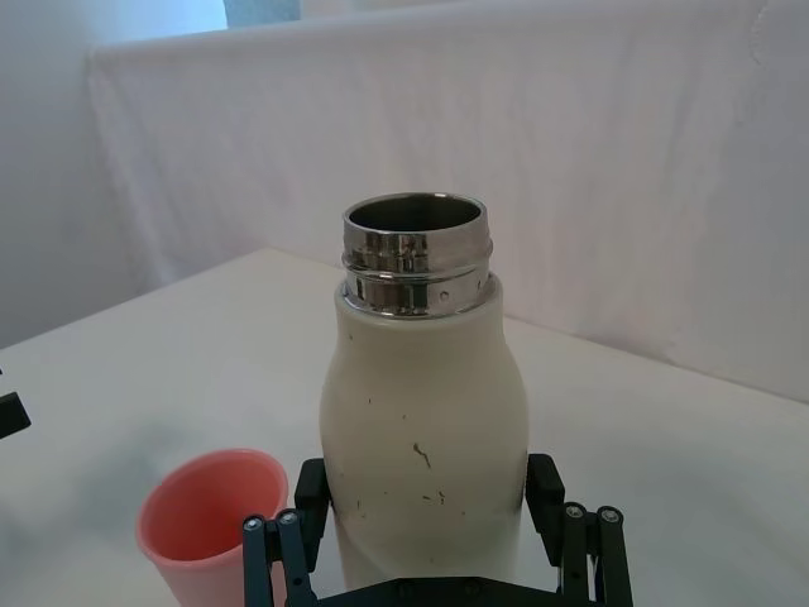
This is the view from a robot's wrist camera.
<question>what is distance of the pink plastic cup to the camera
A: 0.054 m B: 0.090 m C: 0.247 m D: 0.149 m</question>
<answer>C: 0.247 m</answer>
